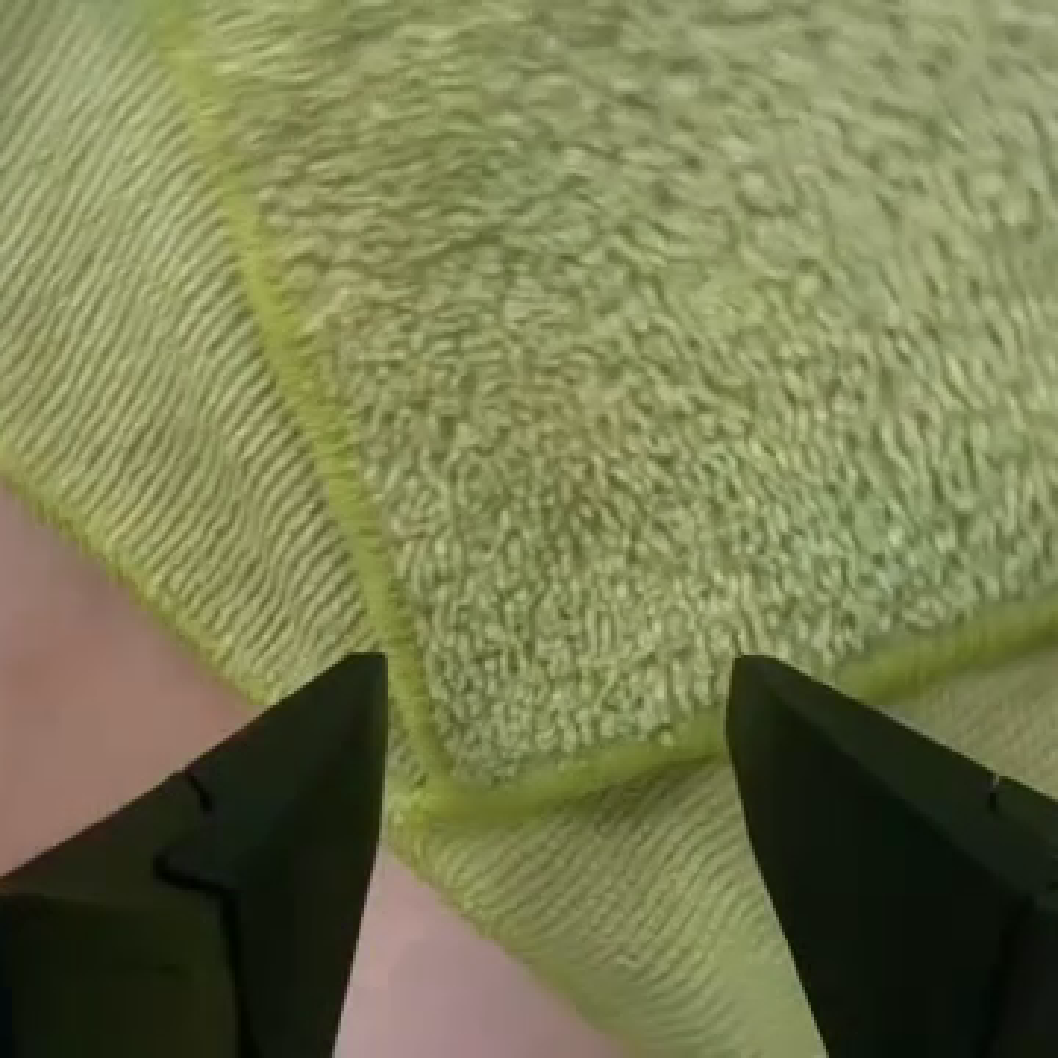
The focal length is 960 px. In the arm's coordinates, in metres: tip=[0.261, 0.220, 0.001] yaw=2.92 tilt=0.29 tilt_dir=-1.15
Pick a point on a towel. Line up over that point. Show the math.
Towel: at (595, 342)
Where the gripper would land: (586, 675)
Offset right in the image ≈ 0.001 m
Offset up in the image ≈ 0.041 m
Image right, in the arm's axes = (cos(yaw), sin(yaw)) = (cos(2.92), sin(2.92)) = (-0.976, 0.220)
Image up, in the arm's axes = (-sin(yaw), cos(yaw)) = (-0.220, -0.976)
Move = offset right · image right + offset up · image up = 0.001 · (-0.976, 0.220) + 0.041 · (-0.220, -0.976) = (-0.010, -0.040) m
Goal = tip + move = (0.261, 0.220) + (-0.010, -0.040) = (0.251, 0.180) m
Length of the move = √((-0.010)² + (-0.040)²) = 0.041 m
Lined up before the move (within 0.02 m)? 0.041 ≥ 0.02, so no
